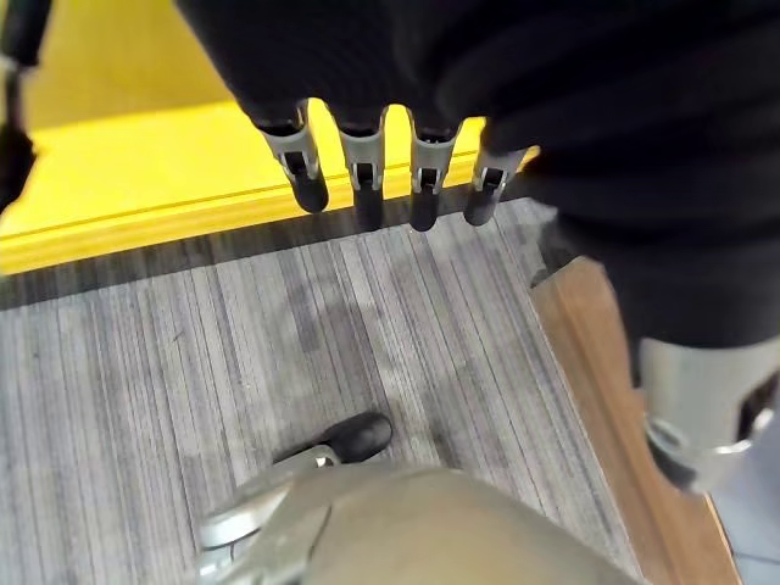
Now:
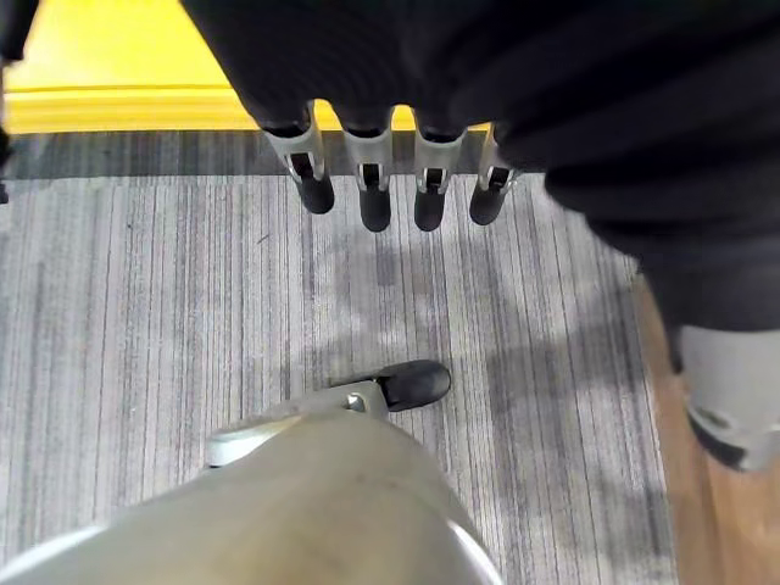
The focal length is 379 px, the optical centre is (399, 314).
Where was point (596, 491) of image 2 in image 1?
[544, 491]
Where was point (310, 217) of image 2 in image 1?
[223, 304]
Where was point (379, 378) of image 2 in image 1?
[322, 442]
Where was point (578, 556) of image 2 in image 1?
hidden
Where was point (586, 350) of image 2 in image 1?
[505, 365]
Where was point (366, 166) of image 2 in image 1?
on the gripper
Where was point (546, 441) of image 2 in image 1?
[490, 458]
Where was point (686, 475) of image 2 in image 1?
[616, 455]
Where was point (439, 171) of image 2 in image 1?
on the gripper
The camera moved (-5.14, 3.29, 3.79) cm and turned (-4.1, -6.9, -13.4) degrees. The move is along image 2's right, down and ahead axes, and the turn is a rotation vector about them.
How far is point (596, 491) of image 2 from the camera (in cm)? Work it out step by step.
In image 1: (544, 491)
Lens distortion: small
Corrected for the turn = (544, 491) rotated by (4.1, 6.9, 13.4) degrees = (549, 501)
Parallax in x = 549 − 596 = -47 px
Pixels from centre = 549 − 399 = 150 px
Depth = (focal length × move right − pixels from centre × move ahead) ÷ parallax = (379 × (-5.14) − 150 × 3.79) ÷ (-47) = (-1948.06 − 568.5) ÷ (-47) = -2516.56 ÷ (-47) = 53.5 cm
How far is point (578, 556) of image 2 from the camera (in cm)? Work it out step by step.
In image 1: hidden, so can't triangulate
Depth by eye ≈ 53.0 cm
